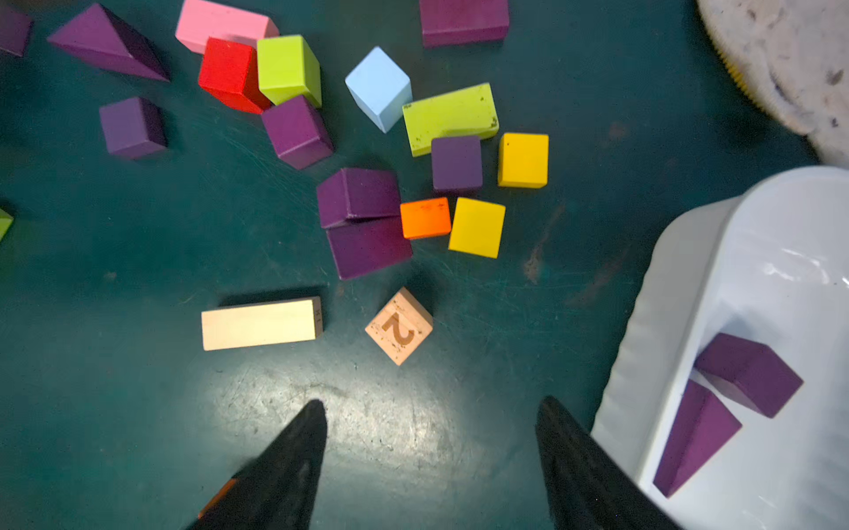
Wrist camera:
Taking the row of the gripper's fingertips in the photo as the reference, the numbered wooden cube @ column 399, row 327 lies above it.
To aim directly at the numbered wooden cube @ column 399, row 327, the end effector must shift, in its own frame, down.
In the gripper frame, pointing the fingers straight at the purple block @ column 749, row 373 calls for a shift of 18.6 cm to the right and 4.9 cm down.
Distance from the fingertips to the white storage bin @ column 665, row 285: 16.2 cm.
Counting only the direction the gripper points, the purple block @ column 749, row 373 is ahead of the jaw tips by 6.3 cm.
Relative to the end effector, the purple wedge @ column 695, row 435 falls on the right.
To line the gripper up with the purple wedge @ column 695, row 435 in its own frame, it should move 15.4 cm to the right and 7.7 cm down.
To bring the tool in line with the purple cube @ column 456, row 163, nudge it right.
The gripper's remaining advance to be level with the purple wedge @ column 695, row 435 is 4.6 cm.
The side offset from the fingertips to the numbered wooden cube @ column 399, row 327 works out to 1.6 cm to the left.
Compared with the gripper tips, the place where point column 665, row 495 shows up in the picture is lower.
